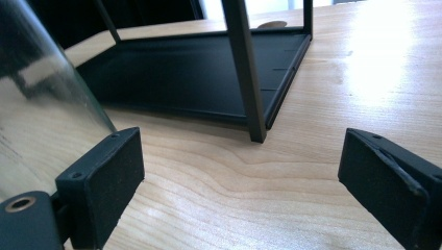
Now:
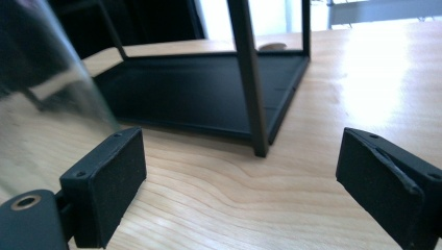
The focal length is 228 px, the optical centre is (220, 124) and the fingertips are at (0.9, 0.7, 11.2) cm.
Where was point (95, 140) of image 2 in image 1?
[78, 126]
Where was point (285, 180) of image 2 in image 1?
[282, 167]
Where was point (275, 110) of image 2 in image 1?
[274, 92]
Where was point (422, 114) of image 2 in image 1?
[433, 92]
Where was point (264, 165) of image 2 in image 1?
[260, 150]
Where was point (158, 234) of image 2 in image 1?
[148, 225]
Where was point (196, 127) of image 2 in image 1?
[190, 112]
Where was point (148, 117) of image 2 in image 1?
[141, 102]
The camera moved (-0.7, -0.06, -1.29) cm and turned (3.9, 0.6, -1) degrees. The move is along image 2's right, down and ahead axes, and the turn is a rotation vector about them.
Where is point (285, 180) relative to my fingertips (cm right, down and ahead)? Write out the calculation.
Same point in image 1: (282, 167)
Lens distortion: small
With the camera's turn undone = (282, 167) rotated by (-3.9, -0.6, 1) degrees = (279, 184)
Shift in x = 279 - 285 = -6 px, too small to triangulate
Estimated depth ≈ 16.9 cm
Right of the camera = (x - centre x) × depth / focal length = (285 - 220) × 16.9 / 228 = 4.8 cm
Down from the camera = (y - centre y) × depth / focal length = (180 - 124) × 16.9 / 228 = 4.2 cm
Offset = (right, down, depth) - fingertips = (4.8, 4.2, 16.9) - (0.9, 0.7, 11.2) = (3.9, 3.5, 5.7) cm
Between the fingers? no
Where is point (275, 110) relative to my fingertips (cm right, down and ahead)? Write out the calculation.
Same point in image 1: (274, 92)
Lens distortion: small
With the camera's turn undone = (274, 92) rotated by (-3.9, -0.6, 1) degrees = (272, 109)
Shift in x = 272 - 275 = -3 px, too small to triangulate
Estimated depth ≈ 22.8 cm
Right of the camera = (x - centre x) × depth / focal length = (275 - 220) × 22.8 / 228 = 5.5 cm
Down from the camera = (y - centre y) × depth / focal length = (110 - 124) × 22.8 / 228 = -1.4 cm
Offset = (right, down, depth) - fingertips = (5.5, -1.4, 22.8) - (0.9, 0.7, 11.2) = (4.6, -2.1, 11.6) cm
Between the fingers? no
